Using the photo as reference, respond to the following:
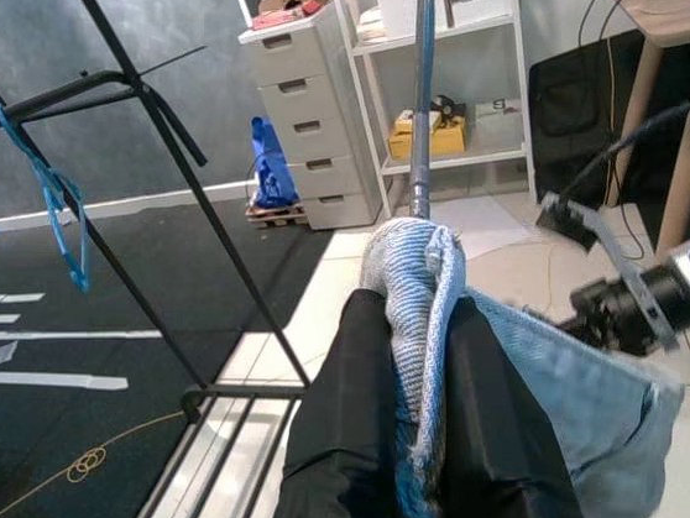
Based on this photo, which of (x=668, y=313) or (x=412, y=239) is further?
(x=668, y=313)

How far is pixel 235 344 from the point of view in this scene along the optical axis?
56.14 inches

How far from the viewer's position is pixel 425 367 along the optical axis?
0.239 feet

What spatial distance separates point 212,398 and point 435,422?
119.0cm

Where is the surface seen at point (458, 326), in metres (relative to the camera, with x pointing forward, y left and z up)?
(0.078, -0.018, -0.011)

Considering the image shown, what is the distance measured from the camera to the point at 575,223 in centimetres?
33.6

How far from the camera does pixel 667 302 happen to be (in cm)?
33.0

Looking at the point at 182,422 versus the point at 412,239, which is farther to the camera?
the point at 182,422

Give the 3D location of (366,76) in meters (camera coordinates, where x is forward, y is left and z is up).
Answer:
(1.654, -0.073, 0.616)

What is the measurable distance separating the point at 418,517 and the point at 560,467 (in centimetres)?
2.0

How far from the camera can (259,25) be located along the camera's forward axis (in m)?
1.45

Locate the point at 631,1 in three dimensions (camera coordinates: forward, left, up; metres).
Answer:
(0.922, -0.554, 0.498)

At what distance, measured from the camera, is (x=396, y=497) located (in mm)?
65

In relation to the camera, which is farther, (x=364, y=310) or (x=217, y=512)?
(x=217, y=512)

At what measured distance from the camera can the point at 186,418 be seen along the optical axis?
1.25m

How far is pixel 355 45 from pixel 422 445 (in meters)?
1.58

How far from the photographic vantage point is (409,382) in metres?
0.07

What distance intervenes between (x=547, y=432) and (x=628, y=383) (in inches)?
5.19

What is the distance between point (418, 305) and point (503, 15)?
1508 mm

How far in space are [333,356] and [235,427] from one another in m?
1.12

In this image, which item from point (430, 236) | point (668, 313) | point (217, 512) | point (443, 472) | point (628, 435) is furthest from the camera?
point (217, 512)

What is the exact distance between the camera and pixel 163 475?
3.759ft

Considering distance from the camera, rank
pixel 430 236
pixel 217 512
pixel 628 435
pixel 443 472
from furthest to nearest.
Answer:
pixel 217 512 → pixel 628 435 → pixel 430 236 → pixel 443 472
